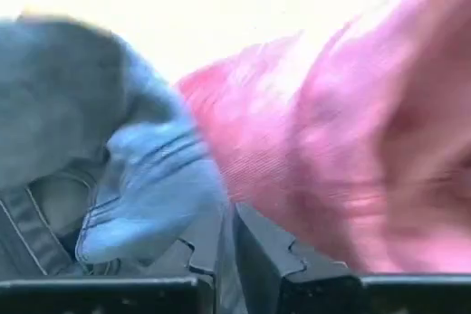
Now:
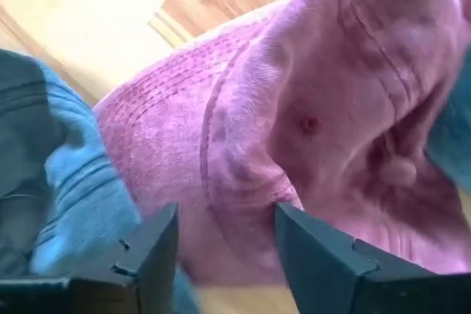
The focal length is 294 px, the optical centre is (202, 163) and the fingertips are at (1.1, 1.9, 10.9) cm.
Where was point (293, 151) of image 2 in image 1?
[387, 149]
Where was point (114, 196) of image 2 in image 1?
[203, 174]
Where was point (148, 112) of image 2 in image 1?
[229, 93]
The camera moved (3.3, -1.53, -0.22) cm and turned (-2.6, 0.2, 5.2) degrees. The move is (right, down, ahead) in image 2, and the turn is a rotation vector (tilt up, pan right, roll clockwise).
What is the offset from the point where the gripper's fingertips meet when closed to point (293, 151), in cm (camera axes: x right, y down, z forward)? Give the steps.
In image 1: (387, 149)
Lens distortion: small
Corrected for the turn = (387, 149) rotated by (2.6, -0.2, -5.2) degrees = (384, 119)
Shift in x = 384 − 293 = 91 px
Pixels from centre = 384 − 202 = 182 px
Depth = (focal length × move right − pixels from centre × move ahead) ÷ shift = (294 × 3.3 − 182 × (-0.22)) ÷ 91 = (970.2 − (-40.04)) ÷ 91 = 1010.24 ÷ 91 = 11.1 cm
Right of the camera = (x − centre x) × depth ÷ focal length = (293 − 202) × 11.1 ÷ 294 = 3.4 cm
Down from the camera = (y − centre y) × depth ÷ focal length = (151 − 163) × 11.1 ÷ 294 = -0.5 cm
From the fingertips = (right, down, depth) − fingertips = (3.4, -0.5, 11.1) − (1.1, 1.9, 10.9) = (2.3, -2.4, 0.2) cm
Between the fingers? no
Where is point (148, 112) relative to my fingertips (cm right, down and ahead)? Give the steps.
In image 1: (229, 93)
Lens distortion: small
Corrected for the turn = (229, 93) rotated by (2.6, -0.2, -5.2) degrees = (221, 77)
Shift in x = 221 − 148 = 73 px
Pixels from centre = 221 − 202 = 19 px
Depth = (focal length × move right − pixels from centre × move ahead) ÷ shift = (294 × 3.3 − 19 × (-0.22)) ÷ 73 = (970.2 − (-4.18)) ÷ 73 = 974.38 ÷ 73 = 13.3 cm
Right of the camera = (x − centre x) × depth ÷ focal length = (148 − 202) × 13.3 ÷ 294 = -2.4 cm
Down from the camera = (y − centre y) × depth ÷ focal length = (112 − 163) × 13.3 ÷ 294 = -2.3 cm
From the fingertips = (right, down, depth) − fingertips = (-2.4, -2.3, 13.3) − (1.1, 1.9, 10.9) = (-3.5, -4.2, 2.4) cm
Between the fingers? no
